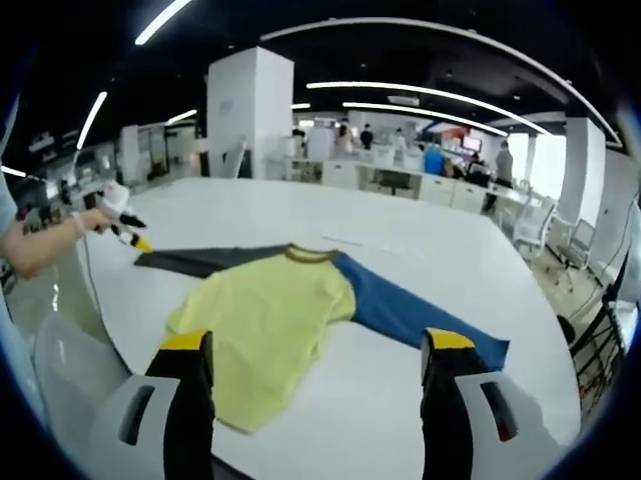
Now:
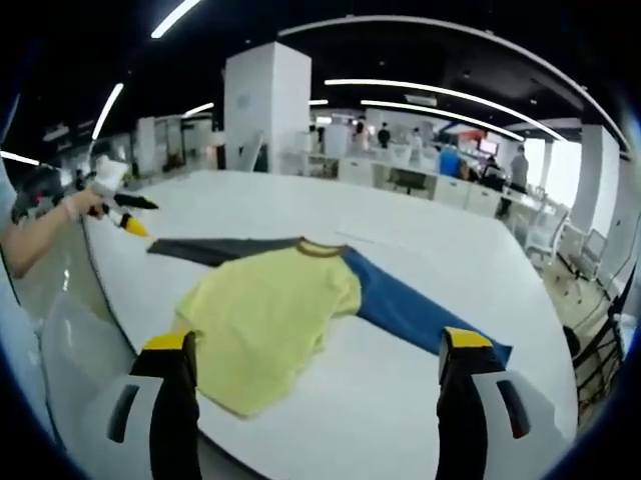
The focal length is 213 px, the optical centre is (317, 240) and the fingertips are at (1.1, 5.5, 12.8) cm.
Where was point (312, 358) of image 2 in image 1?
[309, 367]
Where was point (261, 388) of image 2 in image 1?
[260, 402]
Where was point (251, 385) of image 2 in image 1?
[250, 400]
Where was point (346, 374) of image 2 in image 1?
[345, 381]
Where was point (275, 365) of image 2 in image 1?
[272, 378]
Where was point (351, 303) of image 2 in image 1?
[344, 309]
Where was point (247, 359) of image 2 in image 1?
[244, 373]
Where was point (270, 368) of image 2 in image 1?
[268, 381]
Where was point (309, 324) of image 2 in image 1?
[304, 333]
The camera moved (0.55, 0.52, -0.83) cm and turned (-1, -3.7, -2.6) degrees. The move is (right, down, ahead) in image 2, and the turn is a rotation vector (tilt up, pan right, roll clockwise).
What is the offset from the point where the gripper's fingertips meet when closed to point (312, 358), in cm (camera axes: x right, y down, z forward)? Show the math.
Same point in image 1: (309, 367)
Lens distortion: too large to triangulate
Depth by eye ≈ 27.3 cm
Right of the camera ≈ -0.6 cm
Down from the camera ≈ 16.9 cm
From the fingertips = (right, down, depth) - fingertips = (-0.6, 16.9, 27.3) - (1.1, 5.5, 12.8) = (-1.7, 11.4, 14.5) cm
Between the fingers? no
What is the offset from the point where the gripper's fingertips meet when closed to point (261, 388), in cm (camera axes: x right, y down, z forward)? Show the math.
Same point in image 1: (260, 402)
Lens distortion: too large to triangulate
Depth by eye ≈ 21.5 cm
Right of the camera ≈ -7.0 cm
Down from the camera ≈ 18.8 cm
From the fingertips = (right, down, depth) - fingertips = (-7.0, 18.8, 21.5) - (1.1, 5.5, 12.8) = (-8.1, 13.3, 8.7) cm
Between the fingers? no
